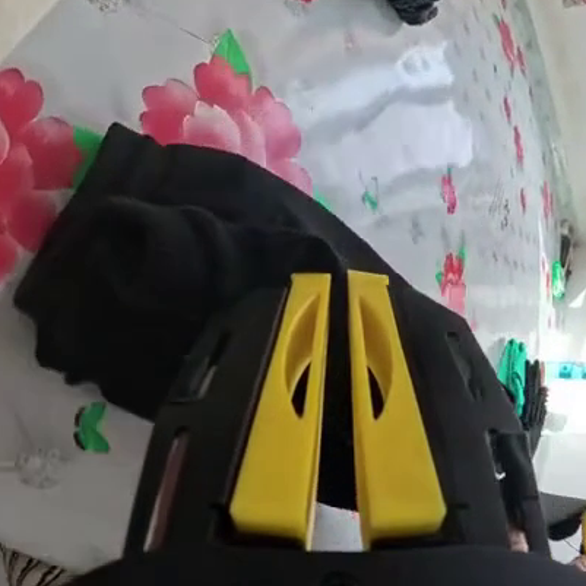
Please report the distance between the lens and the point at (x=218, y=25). 38cm
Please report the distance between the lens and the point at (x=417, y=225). 72cm
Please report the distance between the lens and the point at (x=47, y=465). 27cm
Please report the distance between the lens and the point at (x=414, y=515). 6cm
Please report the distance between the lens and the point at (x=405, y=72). 68cm
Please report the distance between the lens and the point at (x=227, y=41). 39cm
